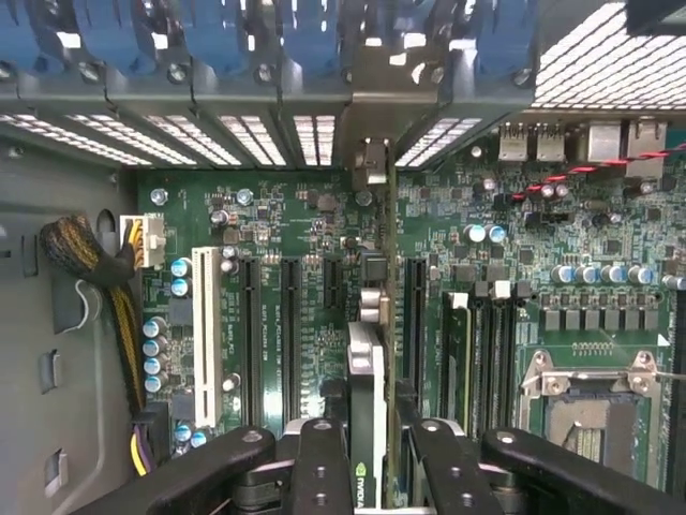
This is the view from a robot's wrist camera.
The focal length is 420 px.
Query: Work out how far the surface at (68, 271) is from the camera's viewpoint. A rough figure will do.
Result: Roughly 6 in from the viewpoint.
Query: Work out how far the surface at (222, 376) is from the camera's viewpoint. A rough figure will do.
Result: Roughly 8 in from the viewpoint.
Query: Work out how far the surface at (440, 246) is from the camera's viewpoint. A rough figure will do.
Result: Roughly 8 in from the viewpoint.
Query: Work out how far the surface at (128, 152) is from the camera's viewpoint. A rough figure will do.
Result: Roughly 6 in from the viewpoint.
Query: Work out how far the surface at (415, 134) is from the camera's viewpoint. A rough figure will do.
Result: Roughly 5 in from the viewpoint.
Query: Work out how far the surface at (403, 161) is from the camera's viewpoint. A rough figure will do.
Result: Roughly 7 in from the viewpoint.
